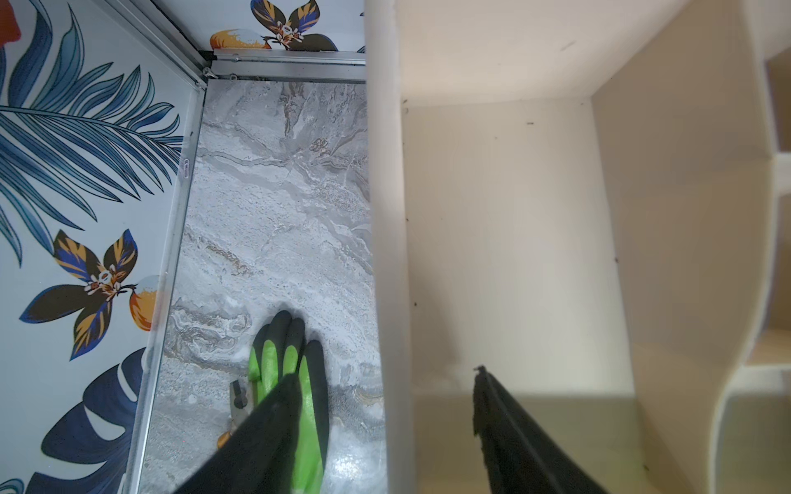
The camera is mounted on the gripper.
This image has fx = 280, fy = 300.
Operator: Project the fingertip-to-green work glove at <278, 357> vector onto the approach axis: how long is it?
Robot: 16.0cm
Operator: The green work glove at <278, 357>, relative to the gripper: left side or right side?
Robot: left
